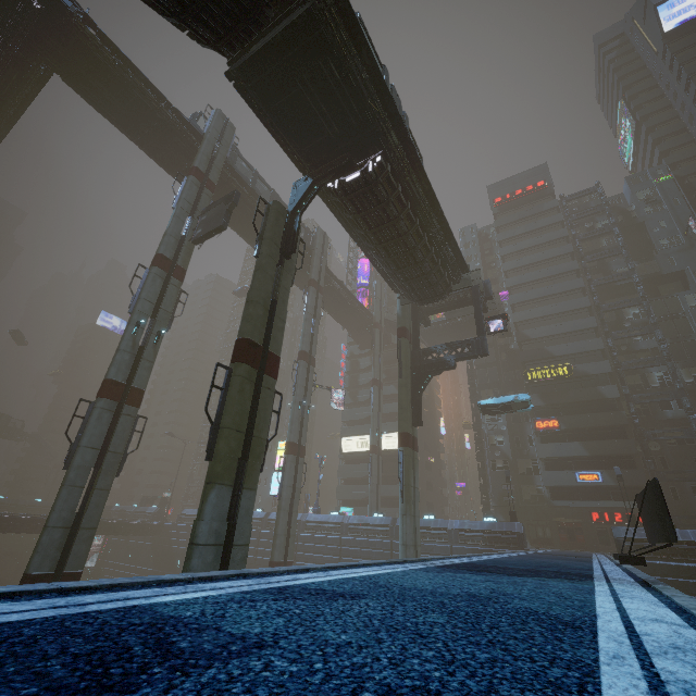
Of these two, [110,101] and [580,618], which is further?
[110,101]

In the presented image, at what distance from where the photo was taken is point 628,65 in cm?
6206

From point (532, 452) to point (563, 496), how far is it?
6296 mm

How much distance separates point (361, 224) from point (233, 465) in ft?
47.0

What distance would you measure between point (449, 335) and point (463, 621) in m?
49.5

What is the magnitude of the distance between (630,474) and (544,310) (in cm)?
2118

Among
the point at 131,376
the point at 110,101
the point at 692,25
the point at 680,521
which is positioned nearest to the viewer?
the point at 131,376

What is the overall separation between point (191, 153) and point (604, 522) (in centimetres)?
5387

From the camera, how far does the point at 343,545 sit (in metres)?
37.2

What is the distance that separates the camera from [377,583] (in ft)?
14.0

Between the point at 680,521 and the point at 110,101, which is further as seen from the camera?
the point at 680,521

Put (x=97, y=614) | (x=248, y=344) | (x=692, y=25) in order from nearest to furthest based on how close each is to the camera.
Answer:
(x=97, y=614) < (x=248, y=344) < (x=692, y=25)

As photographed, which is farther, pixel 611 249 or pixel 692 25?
pixel 692 25

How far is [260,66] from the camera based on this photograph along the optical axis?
1421cm

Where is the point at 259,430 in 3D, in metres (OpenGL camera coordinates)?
(-3.43, -3.18, -13.47)

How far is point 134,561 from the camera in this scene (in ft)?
175

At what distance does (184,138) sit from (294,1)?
68.1 feet

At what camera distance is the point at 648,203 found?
48031mm

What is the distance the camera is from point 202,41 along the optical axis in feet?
40.3

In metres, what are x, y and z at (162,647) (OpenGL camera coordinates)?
(-0.91, -1.47, -1.71)

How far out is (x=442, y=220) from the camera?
21.5 meters

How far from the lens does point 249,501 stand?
12461mm

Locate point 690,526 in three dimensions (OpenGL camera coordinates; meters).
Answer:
(31.40, -16.43, -31.95)
